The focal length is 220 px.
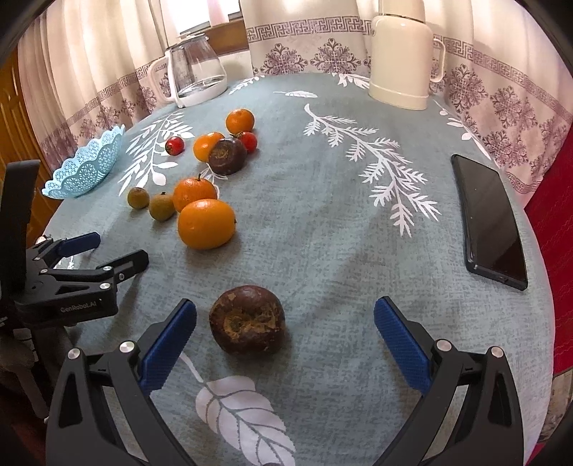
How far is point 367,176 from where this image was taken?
197mm

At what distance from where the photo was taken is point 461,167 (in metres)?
0.182

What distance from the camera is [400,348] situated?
7.8 centimetres

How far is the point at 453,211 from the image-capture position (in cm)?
15.8

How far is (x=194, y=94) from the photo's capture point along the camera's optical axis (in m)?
0.442

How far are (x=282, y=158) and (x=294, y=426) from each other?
235 millimetres

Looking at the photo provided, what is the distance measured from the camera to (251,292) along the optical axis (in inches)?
4.33

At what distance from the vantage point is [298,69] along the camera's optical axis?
52.4 cm

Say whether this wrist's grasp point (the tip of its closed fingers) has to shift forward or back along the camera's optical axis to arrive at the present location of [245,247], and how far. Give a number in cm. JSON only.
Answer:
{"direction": "forward", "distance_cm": 3.1}

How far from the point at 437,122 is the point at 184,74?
58.7 centimetres

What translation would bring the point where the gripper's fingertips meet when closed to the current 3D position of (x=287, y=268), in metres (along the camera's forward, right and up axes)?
(0.017, 0.001, 0.015)

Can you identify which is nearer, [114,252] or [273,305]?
[273,305]

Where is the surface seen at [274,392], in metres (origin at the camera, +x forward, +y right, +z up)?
(0.097, -0.005, -0.084)

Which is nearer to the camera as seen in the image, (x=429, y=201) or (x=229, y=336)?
(x=229, y=336)

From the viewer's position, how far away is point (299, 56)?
488 mm

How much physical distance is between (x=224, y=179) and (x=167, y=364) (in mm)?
189

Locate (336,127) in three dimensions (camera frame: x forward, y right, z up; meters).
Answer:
(0.261, 0.068, 0.144)

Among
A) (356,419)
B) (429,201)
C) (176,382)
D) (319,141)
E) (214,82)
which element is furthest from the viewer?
(214,82)

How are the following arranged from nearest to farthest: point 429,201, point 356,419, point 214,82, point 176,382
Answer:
point 356,419
point 176,382
point 429,201
point 214,82

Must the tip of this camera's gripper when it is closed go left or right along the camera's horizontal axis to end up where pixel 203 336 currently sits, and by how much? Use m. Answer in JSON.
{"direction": "left", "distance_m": 0.052}

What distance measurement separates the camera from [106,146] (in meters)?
0.247

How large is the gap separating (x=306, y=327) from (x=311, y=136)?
8.67 inches

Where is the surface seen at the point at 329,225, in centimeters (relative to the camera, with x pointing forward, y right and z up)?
(16.5, 3.4, 0.8)

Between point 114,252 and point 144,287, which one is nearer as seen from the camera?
point 144,287

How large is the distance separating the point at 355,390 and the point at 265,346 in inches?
2.16

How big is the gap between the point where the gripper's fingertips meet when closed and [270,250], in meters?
0.040
